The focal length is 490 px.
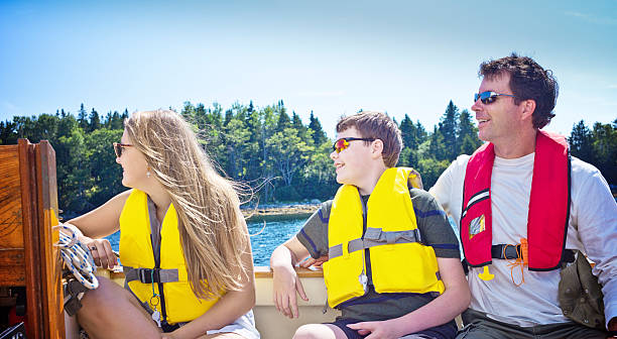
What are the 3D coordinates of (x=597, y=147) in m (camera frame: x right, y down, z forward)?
(35.37, -2.65, 59.41)

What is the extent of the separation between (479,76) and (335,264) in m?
1.30

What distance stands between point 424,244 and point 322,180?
59.5 metres

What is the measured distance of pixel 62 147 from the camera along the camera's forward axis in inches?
2157

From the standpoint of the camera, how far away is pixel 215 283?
7.05 ft

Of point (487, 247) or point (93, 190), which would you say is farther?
point (93, 190)

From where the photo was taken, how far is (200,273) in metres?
2.17

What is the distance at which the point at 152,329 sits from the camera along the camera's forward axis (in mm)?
1922

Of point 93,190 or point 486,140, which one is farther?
point 93,190

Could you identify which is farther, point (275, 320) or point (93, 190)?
point (93, 190)

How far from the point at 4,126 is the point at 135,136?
7069cm

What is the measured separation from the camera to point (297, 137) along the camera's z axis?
229 feet

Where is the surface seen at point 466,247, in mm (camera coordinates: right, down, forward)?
(752, 372, 2312)

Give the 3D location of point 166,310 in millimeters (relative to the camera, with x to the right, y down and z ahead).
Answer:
(-637, 633, 2184)

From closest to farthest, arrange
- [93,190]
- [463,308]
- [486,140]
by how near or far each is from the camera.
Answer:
[463,308], [486,140], [93,190]

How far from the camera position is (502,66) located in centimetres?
248

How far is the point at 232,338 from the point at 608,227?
169cm

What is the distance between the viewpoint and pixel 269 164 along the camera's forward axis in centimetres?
6575

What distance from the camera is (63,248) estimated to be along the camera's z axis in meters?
1.76

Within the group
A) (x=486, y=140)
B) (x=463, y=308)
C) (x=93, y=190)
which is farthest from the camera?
(x=93, y=190)

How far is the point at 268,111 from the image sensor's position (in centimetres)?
7219

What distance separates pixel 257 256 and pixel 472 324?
48.4 feet

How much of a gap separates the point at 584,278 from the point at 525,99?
2.95 feet
